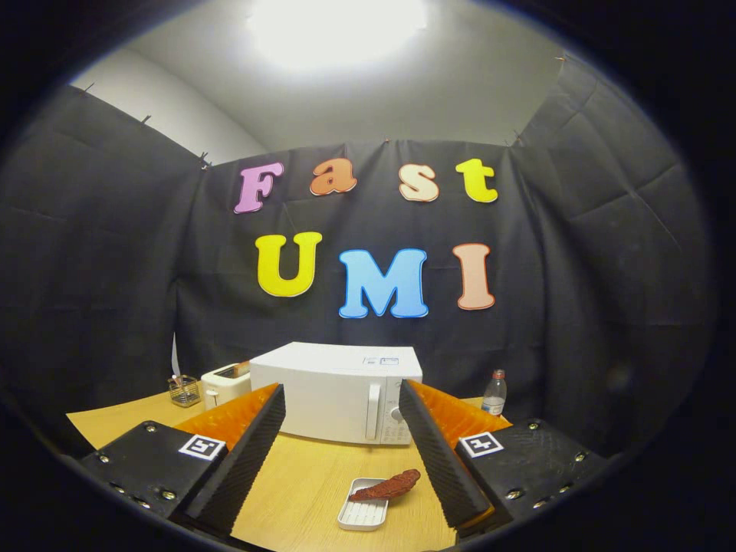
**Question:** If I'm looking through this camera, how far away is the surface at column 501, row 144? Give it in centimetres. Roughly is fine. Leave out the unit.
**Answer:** 117

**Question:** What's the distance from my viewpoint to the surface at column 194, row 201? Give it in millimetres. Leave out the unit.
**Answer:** 1105

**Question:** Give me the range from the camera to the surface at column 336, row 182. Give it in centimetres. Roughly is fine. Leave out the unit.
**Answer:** 110

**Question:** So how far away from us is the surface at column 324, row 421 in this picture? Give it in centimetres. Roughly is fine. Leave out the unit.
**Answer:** 48

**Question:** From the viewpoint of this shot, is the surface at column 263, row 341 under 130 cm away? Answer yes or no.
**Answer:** yes

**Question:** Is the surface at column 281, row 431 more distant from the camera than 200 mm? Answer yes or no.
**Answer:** yes

